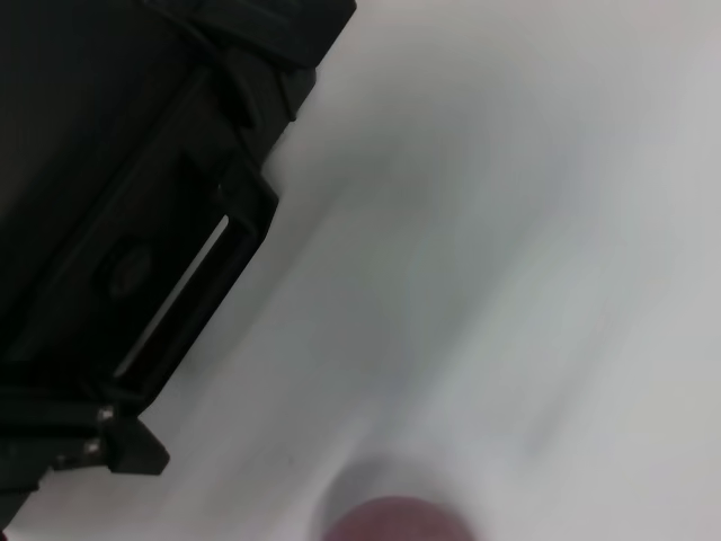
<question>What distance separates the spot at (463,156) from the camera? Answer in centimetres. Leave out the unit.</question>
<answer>30.7</answer>
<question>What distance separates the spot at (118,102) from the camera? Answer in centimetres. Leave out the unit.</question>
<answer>19.9</answer>
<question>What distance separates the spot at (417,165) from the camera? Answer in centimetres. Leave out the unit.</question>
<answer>30.8</answer>
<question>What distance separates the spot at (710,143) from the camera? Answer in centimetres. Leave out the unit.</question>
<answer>30.1</answer>
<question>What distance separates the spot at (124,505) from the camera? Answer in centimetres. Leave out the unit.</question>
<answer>28.8</answer>
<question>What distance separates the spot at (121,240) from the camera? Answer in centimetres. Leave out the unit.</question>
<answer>23.0</answer>
